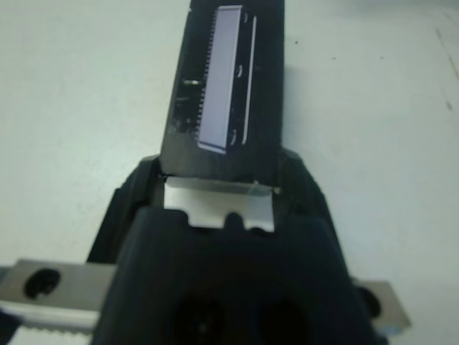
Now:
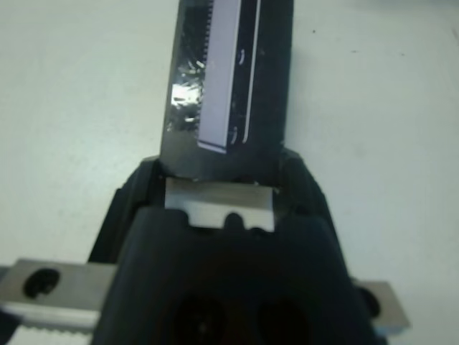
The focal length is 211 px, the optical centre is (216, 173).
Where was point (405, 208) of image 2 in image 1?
[384, 196]
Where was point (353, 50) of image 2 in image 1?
[337, 54]
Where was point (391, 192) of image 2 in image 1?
[370, 181]
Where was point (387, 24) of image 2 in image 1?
[373, 27]
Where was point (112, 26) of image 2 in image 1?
[124, 46]
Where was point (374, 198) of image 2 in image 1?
[353, 186]
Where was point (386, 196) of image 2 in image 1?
[366, 185]
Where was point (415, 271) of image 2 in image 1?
[394, 252]
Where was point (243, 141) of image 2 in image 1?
moved
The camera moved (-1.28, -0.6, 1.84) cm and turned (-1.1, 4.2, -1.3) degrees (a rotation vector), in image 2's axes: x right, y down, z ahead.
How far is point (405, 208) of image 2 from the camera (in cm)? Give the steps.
Match in image 1: (384, 196)
Lens distortion: small
With the camera's turn undone = (384, 196) rotated by (1.1, -4.2, 1.3) degrees = (359, 194)
Parallax in x = 359 − 405 = -46 px
Pixels from centre = 359 − 216 = 143 px
Depth = (focal length × move right − pixels from centre × move ahead) / parallax = (211 × (-1.28) − 143 × 1.84) / (-46) = (-270.08 − 263.12) / (-46) = -533.2 / (-46) = 11.6 cm
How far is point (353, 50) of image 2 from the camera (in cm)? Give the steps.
Match in image 1: (337, 54)
Lens distortion: small
With the camera's turn undone = (337, 54) rotated by (1.1, -4.2, 1.3) degrees = (321, 56)
Parallax in x = 321 − 353 = -32 px
Pixels from centre = 321 − 216 = 105 px
Depth = (focal length × move right − pixels from centre × move ahead) / parallax = (211 × (-1.28) − 105 × 1.84) / (-32) = (-270.08 − 193.2) / (-32) = -463.28 / (-32) = 14.5 cm
